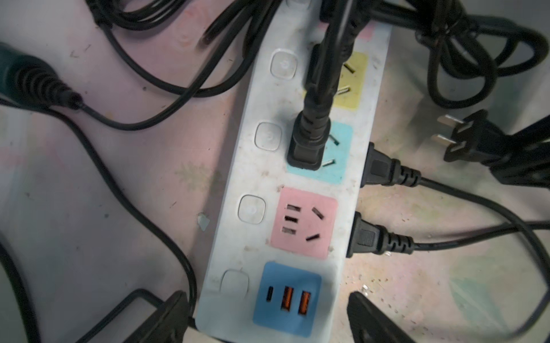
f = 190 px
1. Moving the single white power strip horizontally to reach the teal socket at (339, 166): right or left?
Right
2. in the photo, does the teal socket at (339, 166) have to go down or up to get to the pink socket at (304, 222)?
Down
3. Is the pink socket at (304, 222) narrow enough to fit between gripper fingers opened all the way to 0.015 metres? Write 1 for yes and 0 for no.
0
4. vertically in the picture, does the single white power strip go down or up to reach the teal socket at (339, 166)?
Up
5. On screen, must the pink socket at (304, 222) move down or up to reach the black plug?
Up
